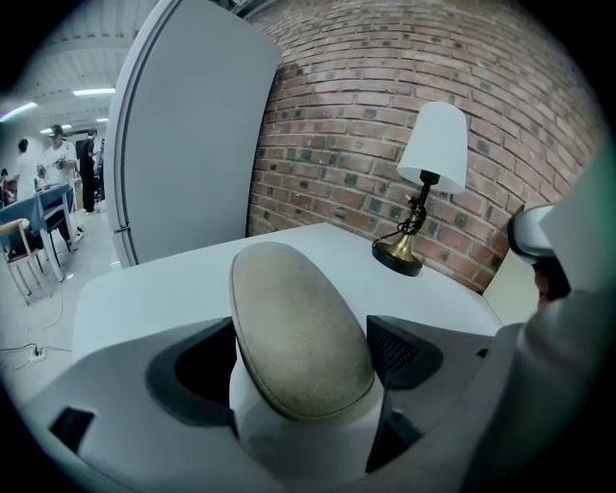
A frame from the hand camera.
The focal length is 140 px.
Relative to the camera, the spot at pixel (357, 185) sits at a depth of forty-four centimetres.
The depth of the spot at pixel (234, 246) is twenty-three centimetres.
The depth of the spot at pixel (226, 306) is thirteen centimetres.
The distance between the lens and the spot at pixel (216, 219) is fifty-five centimetres.
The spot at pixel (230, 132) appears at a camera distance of forty-three centimetres.
